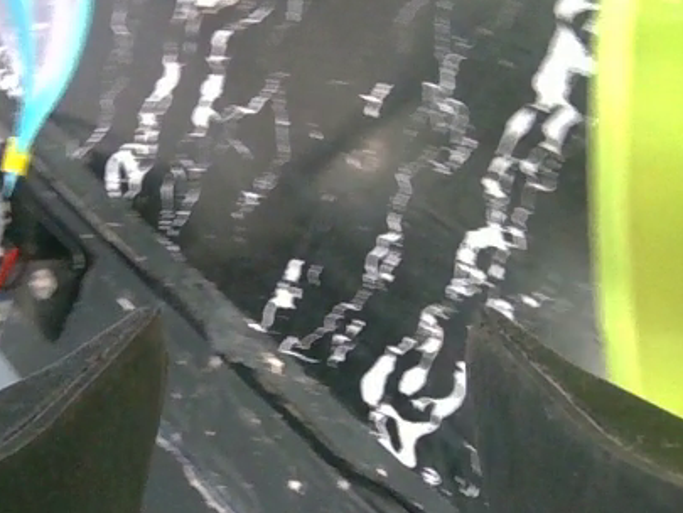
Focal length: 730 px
What's the range from the camera to the point at (414, 383)?
A. 58 centimeters B. 19 centimeters C. 33 centimeters
-> C. 33 centimeters
Not the pixel distance, the real one: how far is the point at (641, 184) from the point at (102, 311)?
A. 34 centimeters B. 48 centimeters C. 68 centimeters D. 97 centimeters
-> A. 34 centimeters
What's the straight distance from the point at (375, 201) over to the point at (321, 90)?
A. 6 centimeters B. 3 centimeters
-> A. 6 centimeters
Looking at this photo, is the point at (550, 279) or the point at (321, 90) farther from where the picture was taken?
A. the point at (321, 90) B. the point at (550, 279)
-> A. the point at (321, 90)
